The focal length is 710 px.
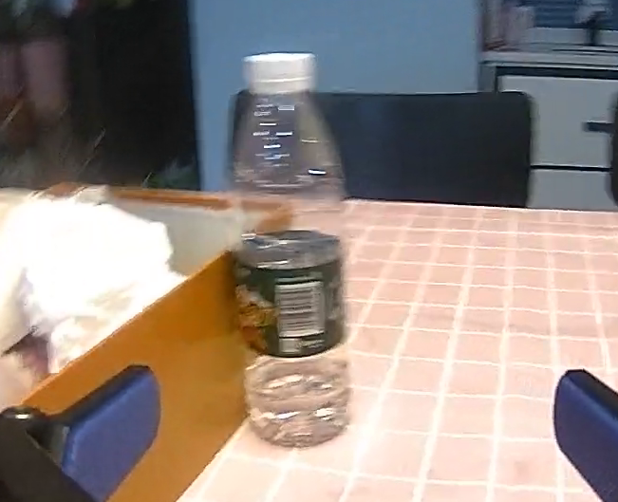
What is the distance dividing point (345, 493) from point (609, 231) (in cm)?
47.9

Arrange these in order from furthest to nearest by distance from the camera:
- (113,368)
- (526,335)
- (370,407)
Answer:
(526,335) > (370,407) > (113,368)

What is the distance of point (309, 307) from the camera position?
352mm

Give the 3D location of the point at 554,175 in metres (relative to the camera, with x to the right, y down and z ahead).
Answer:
(0.725, -0.221, 2.008)

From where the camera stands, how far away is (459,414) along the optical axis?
423 mm

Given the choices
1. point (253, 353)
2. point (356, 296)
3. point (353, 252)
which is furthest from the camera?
point (353, 252)

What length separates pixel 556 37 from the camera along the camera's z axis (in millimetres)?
2267

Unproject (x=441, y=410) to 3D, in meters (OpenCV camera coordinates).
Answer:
(0.081, 0.099, 0.427)

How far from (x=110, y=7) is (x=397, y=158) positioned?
98.99 inches

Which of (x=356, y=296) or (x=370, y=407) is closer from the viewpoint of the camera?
(x=370, y=407)

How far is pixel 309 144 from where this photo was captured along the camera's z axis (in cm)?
33.7

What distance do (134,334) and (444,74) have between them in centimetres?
178.7

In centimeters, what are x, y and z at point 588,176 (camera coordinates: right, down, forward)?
(81.9, -21.6, 197.3)

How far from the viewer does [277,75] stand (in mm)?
327

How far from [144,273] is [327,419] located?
132 millimetres

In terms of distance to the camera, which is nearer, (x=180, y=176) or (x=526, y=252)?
(x=526, y=252)

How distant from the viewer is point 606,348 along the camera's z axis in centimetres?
48.0

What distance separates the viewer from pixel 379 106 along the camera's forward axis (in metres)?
0.875

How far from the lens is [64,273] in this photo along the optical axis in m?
0.392

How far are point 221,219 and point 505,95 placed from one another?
49.7cm

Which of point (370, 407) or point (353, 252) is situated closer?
point (370, 407)

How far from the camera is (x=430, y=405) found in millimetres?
434

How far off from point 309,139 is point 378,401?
18.9cm
